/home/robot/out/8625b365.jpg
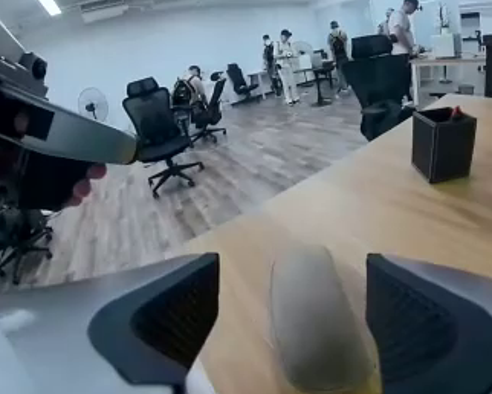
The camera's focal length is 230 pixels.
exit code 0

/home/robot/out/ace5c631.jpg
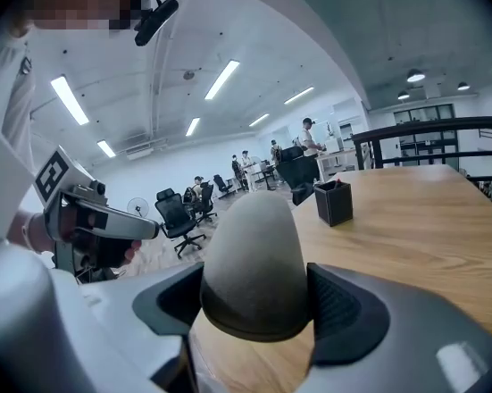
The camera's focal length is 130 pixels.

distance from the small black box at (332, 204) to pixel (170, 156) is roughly 235 inches
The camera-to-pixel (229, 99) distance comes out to 168 inches.
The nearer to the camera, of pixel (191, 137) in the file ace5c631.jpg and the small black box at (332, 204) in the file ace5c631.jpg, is the small black box at (332, 204) in the file ace5c631.jpg.
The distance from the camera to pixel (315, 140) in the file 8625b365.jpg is 105 inches.
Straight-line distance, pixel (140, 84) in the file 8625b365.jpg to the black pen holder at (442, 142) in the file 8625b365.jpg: 110 inches.
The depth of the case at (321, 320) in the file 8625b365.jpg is 7 inches.
